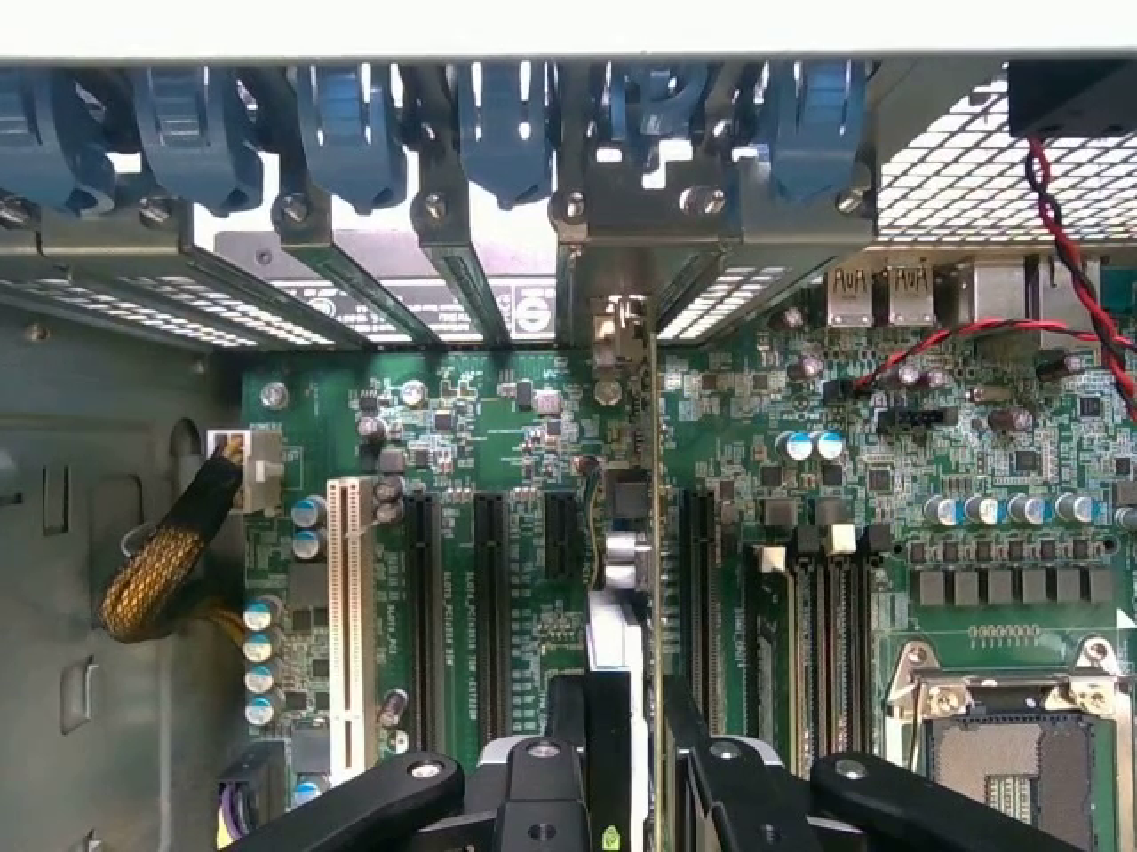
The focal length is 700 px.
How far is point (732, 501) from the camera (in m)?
0.211
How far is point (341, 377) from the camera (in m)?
0.210
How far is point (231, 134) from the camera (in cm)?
8.9
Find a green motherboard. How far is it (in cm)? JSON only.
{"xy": [516, 446], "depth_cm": 21.1}
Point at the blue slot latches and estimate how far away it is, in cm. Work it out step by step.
Position in the image: (508, 125)
Edge pixels: (460, 137), (545, 134)
Span in the image = sqrt((545 - 460)^2 + (137 - 134)^2) = 85 px
Physical span: about 1.1 cm
Distance = focal length * physical span / span in the image = 700 * 1.1 / 85 = 9.1 cm
